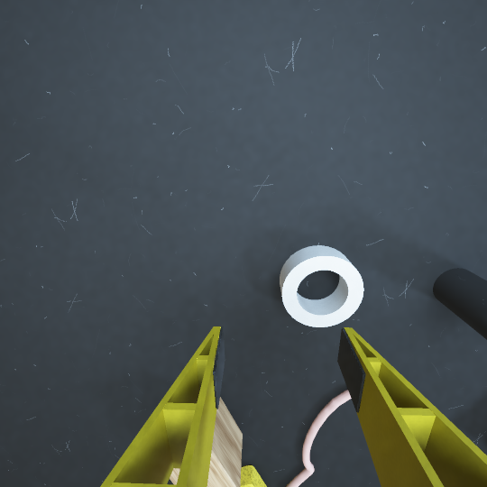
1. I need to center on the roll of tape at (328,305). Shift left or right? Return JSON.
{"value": "right"}
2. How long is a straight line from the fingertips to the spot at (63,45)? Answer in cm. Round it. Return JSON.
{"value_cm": 19}
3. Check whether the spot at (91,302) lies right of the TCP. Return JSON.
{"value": false}
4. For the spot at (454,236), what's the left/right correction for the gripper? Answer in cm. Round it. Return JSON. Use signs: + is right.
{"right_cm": 12}
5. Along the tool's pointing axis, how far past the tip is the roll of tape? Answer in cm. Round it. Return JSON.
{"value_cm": 7}
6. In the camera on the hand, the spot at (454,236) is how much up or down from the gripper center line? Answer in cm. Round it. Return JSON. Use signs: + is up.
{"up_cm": 2}
